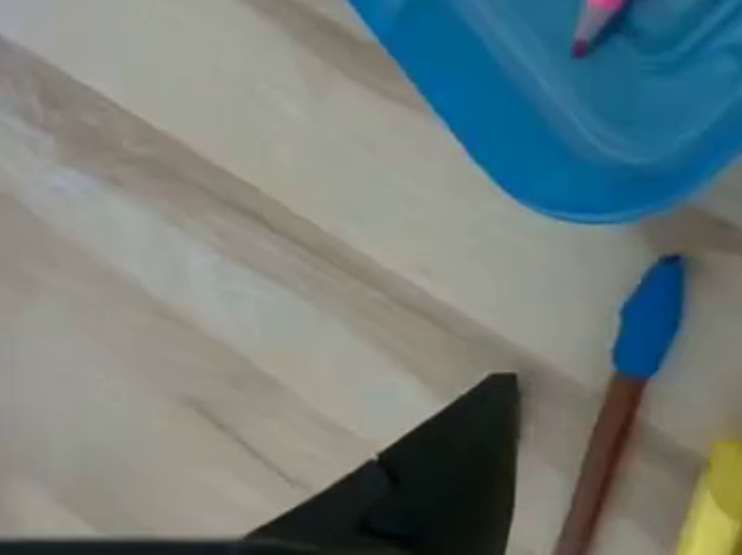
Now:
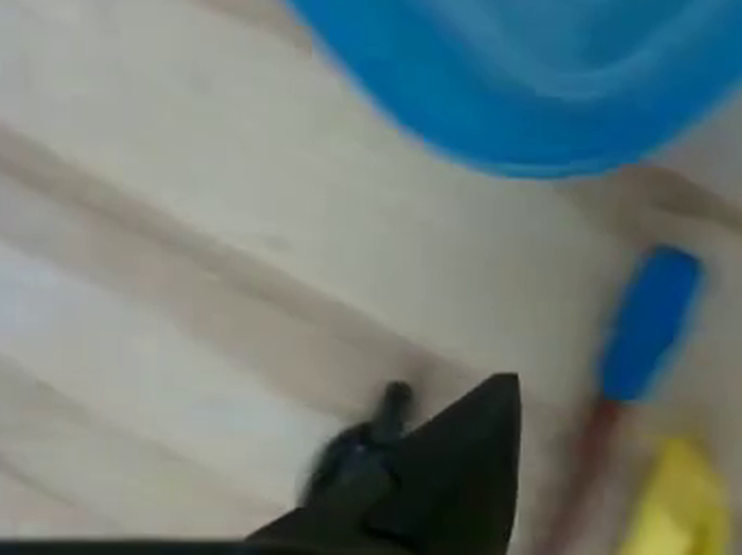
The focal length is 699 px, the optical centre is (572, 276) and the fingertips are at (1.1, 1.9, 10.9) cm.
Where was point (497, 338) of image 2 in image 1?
[578, 344]
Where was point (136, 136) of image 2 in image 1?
[336, 192]
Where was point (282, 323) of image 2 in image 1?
[424, 329]
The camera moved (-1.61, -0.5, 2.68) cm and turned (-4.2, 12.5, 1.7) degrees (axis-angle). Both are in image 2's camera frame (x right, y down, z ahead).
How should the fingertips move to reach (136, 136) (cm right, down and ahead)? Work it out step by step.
Match in image 1: (336, 192)
Lens distortion: small
With the camera's turn undone = (336, 192) rotated by (4.2, -12.5, -1.7) degrees = (141, 138)
Shift in x = 141 - 136 = 5 px, too small to triangulate
Estimated depth ~ 11.1 cm
Right of the camera = (x - centre x) * depth / focal length = (136 - 572) * 11.1 / 699 = -6.9 cm
Down from the camera = (y - centre y) * depth / focal length = (136 - 276) * 11.1 / 699 = -2.2 cm
From the fingertips = (right, down, depth) - fingertips = (-6.9, -2.2, 11.1) - (1.1, 1.9, 10.9) = (-8.0, -4.1, 0.2) cm
Between the fingers? no
